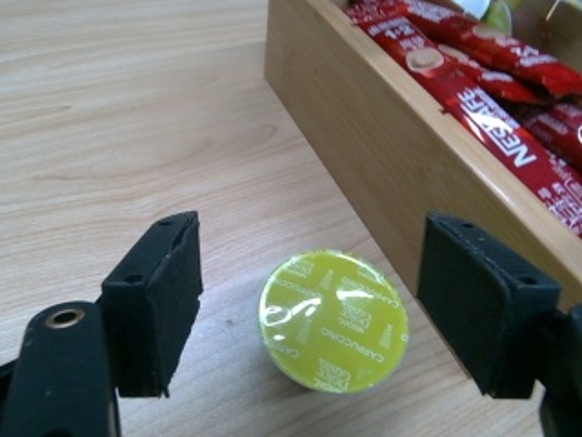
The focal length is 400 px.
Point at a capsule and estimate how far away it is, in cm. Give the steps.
Location: (333, 321)
Edge pixels: (259, 321), (406, 321)
Size in the image = 406 − 259 = 147 px
Real size ≈ 5.2 cm
Distance = focal length × real size / size in the image = 400 × 5.2 / 147 = 14.1 cm
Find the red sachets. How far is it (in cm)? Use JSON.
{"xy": [515, 101], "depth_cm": 15.4}
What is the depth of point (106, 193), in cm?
20.8
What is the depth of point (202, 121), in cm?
25.0
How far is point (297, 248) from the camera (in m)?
0.198
